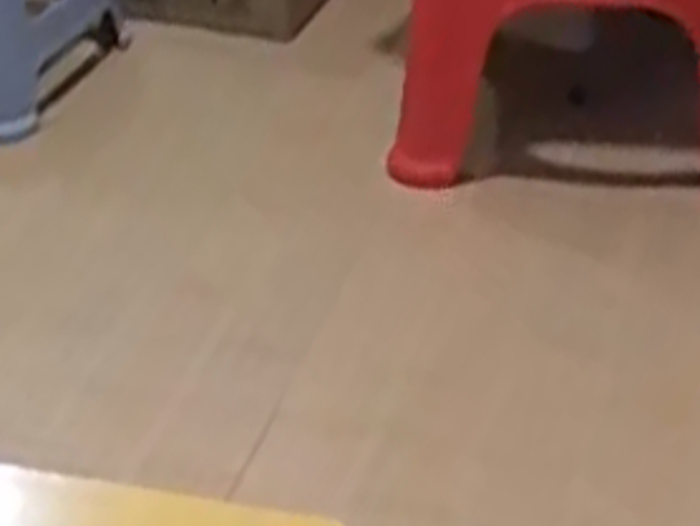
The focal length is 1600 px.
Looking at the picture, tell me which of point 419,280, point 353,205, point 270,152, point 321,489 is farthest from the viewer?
point 270,152

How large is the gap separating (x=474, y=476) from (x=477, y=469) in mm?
14

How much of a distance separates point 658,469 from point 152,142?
29.07 inches

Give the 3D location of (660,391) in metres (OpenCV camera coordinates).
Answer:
(0.256, 0.106, 1.320)

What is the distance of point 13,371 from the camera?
4.502 ft

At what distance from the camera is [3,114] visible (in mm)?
1689

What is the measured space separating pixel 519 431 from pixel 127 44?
783 mm

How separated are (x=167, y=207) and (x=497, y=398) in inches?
17.04

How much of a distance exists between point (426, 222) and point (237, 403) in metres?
0.362

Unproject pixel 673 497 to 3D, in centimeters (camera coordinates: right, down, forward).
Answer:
(24.6, 17.8, 121.9)

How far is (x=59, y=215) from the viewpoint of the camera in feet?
5.250

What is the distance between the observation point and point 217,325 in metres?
1.381

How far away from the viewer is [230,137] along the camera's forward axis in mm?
1782

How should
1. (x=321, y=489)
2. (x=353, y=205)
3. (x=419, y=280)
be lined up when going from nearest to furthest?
(x=321, y=489) → (x=419, y=280) → (x=353, y=205)

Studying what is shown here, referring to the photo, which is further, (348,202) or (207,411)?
(348,202)

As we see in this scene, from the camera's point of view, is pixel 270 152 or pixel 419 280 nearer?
pixel 419 280

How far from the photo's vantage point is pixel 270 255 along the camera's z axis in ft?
4.892

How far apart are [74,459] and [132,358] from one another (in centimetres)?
12.3

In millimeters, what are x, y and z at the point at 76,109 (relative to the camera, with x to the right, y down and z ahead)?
(-304, -171, 1783)

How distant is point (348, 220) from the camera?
155.8cm

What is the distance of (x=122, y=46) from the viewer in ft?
6.109

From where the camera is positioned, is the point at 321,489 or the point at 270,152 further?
the point at 270,152

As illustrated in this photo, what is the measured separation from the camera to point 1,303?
4.786 ft
